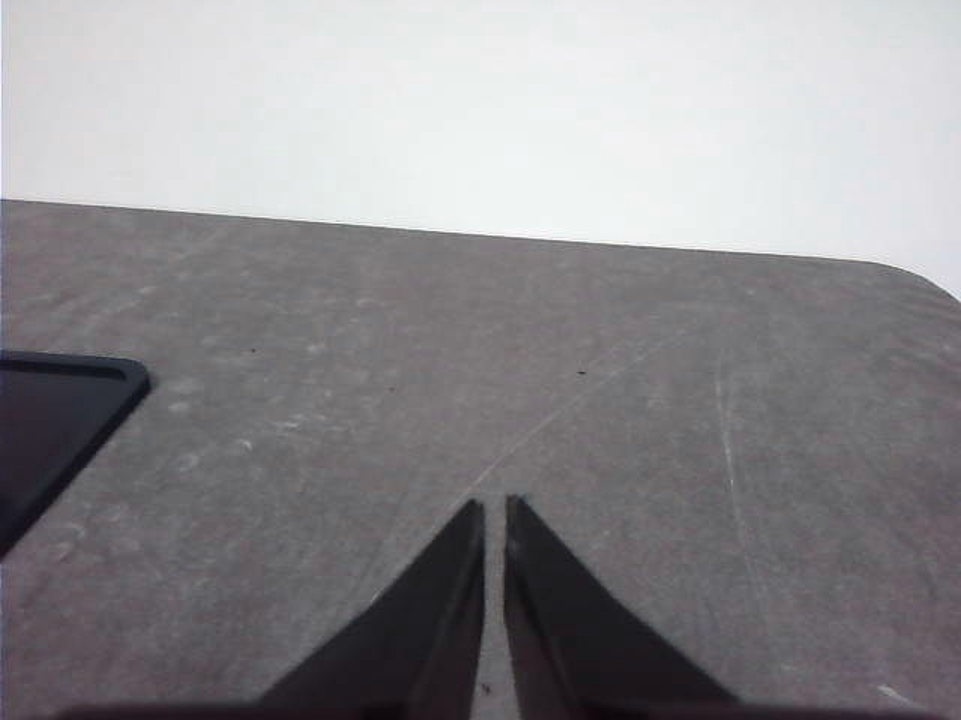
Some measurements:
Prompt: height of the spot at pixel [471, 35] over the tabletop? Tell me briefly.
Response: It's 19.2cm up.

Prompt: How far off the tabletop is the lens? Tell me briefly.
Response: It's 22.7cm up.

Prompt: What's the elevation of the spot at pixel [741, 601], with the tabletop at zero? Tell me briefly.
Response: Its height is 0.0cm.

